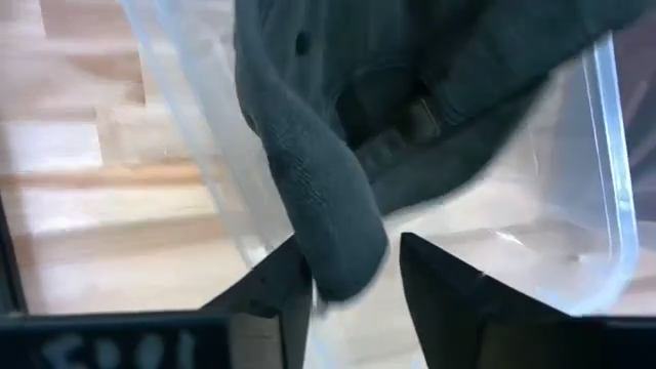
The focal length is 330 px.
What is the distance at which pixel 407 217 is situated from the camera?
32.3 cm

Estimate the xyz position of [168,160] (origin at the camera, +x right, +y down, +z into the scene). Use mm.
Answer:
(-130, -22, 266)

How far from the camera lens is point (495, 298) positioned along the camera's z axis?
0.06 meters

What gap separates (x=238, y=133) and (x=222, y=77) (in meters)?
0.05

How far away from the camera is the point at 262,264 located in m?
0.08

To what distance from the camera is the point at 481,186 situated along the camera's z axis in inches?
13.35

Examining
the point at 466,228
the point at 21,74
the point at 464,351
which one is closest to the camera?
the point at 464,351

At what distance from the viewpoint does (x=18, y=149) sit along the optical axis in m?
0.24

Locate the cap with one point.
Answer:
[410, 93]

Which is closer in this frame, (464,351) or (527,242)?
(464,351)

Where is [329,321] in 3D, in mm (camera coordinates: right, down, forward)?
(-1, 128, 319)

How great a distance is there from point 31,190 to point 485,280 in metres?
0.31

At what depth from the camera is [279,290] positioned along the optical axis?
68 millimetres

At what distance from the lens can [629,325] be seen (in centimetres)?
3.6

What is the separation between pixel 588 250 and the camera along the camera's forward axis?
1.262 feet

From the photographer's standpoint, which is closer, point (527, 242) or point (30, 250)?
point (30, 250)

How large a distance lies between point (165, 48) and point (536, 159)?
1.202ft

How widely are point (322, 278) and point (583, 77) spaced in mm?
394
